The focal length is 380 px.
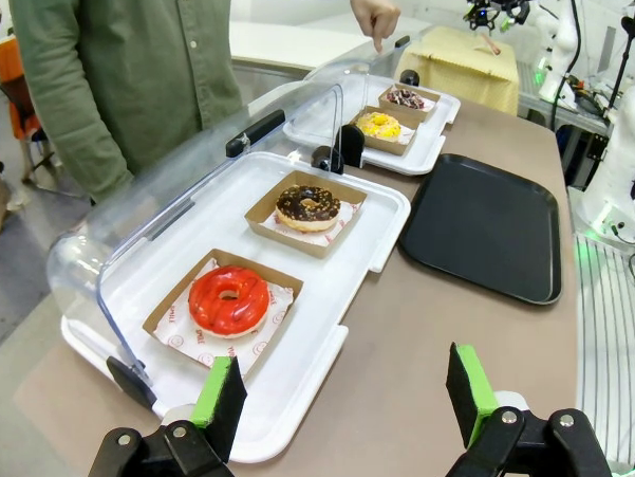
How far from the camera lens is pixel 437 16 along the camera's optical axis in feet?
7.043

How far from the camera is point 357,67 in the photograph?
616 mm

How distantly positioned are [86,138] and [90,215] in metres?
0.256

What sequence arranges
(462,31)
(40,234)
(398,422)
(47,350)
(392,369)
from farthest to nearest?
(462,31) → (40,234) → (47,350) → (392,369) → (398,422)

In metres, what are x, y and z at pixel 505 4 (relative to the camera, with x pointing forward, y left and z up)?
(0.678, -0.424, 0.528)

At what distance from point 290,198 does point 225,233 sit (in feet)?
0.356

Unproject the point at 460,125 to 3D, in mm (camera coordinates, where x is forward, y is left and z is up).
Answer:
(892, -359, 285)

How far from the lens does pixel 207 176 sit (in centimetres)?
32.6

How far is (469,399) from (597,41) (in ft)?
9.278

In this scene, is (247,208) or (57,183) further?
(57,183)

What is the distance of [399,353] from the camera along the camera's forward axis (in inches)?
16.35

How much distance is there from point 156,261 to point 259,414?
26.1 cm

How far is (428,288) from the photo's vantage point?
0.490m

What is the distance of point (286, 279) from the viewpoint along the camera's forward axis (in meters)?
0.454

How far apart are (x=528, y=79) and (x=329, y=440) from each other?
2022mm

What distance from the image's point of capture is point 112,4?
0.426 metres

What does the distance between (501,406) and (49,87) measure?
59.7 centimetres

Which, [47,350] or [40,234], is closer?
[47,350]

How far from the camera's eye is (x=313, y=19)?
1.973 metres

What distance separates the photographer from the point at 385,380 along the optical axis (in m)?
0.389

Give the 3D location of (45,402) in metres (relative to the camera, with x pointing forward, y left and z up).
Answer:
(0.332, 0.312, -0.187)

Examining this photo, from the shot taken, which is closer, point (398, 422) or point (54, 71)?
point (398, 422)

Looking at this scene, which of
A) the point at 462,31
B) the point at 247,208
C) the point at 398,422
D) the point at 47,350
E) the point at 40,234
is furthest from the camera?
the point at 462,31
